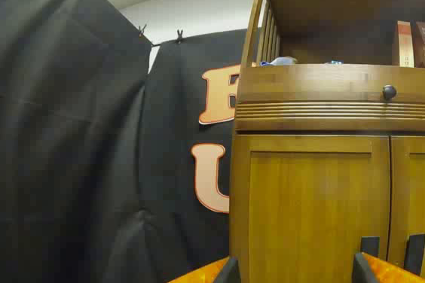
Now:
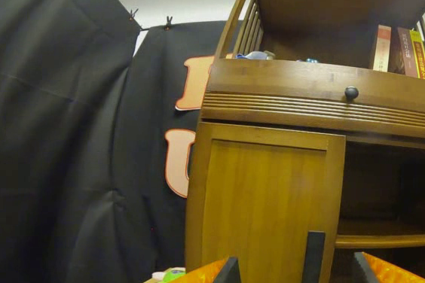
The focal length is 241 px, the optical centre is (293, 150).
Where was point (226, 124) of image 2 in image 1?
[263, 135]
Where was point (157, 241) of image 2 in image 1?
[191, 258]
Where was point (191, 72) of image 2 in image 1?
[211, 85]
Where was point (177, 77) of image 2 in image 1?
[197, 90]
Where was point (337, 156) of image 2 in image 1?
[382, 158]
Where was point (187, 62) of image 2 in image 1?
[205, 74]
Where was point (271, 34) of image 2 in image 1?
[288, 39]
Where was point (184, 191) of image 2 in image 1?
[220, 206]
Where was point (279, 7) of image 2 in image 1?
[294, 11]
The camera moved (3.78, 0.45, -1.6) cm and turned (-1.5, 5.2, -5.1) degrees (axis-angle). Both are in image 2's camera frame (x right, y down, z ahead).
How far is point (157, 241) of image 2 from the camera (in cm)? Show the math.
In image 1: (191, 258)
Lens distortion: too large to triangulate
Depth ~ 96.1 cm
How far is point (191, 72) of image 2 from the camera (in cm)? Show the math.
In image 1: (211, 85)
Lens distortion: too large to triangulate
Depth ~ 102.8 cm
